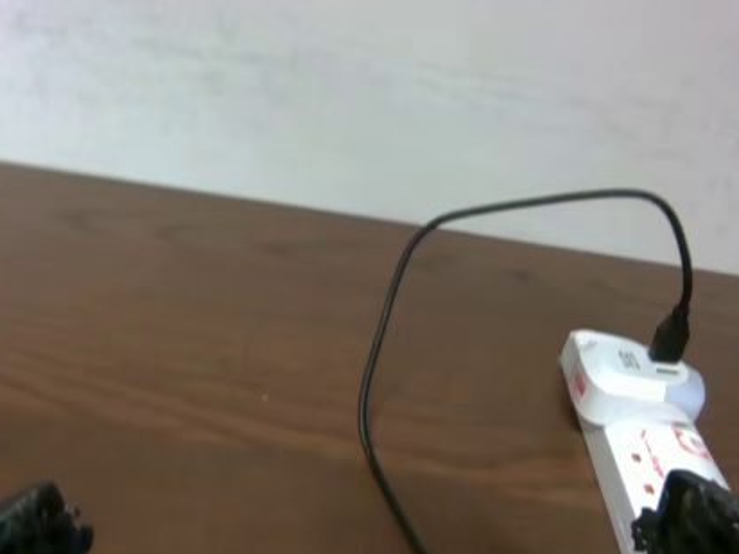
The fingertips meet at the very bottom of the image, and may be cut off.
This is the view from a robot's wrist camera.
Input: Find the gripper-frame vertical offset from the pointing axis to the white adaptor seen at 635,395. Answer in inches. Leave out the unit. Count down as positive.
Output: 4.2
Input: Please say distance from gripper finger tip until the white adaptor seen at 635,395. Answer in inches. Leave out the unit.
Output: 11.5
